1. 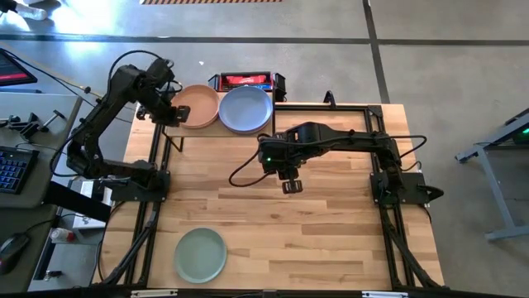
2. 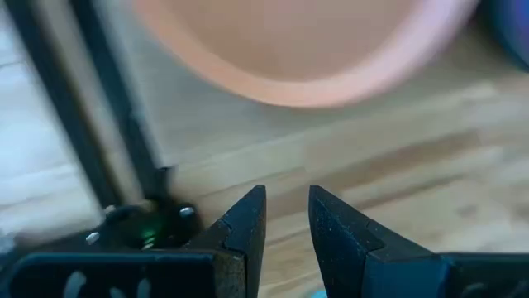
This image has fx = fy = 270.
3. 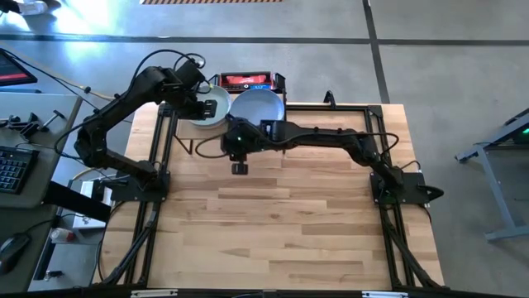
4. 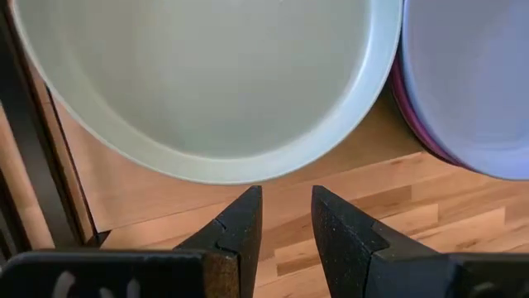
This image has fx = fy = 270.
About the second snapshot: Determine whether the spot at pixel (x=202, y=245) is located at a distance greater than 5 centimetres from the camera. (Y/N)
Y.
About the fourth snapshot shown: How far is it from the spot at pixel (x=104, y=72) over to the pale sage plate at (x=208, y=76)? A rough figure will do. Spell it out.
Six centimetres.
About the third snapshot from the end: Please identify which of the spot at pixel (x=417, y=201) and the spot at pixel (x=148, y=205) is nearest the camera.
The spot at pixel (x=148, y=205).
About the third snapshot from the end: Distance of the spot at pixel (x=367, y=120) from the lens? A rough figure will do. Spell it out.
Thirty-five centimetres.
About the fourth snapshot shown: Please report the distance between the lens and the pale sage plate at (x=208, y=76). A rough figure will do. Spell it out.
Sixteen centimetres.
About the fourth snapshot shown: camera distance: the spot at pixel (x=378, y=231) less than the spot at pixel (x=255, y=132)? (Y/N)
Y.
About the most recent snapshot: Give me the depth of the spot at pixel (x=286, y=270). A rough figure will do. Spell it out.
Thirty-nine centimetres.
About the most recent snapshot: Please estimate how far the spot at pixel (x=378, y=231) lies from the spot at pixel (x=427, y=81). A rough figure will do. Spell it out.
Thirteen centimetres.
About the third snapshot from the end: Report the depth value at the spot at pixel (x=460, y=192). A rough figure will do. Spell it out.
Forty-three centimetres.
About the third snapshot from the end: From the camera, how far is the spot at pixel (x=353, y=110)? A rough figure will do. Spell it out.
Thirty-four centimetres.
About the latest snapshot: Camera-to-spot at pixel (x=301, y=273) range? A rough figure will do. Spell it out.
Thirty-nine centimetres.
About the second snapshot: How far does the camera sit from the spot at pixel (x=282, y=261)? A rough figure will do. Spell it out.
Forty centimetres.
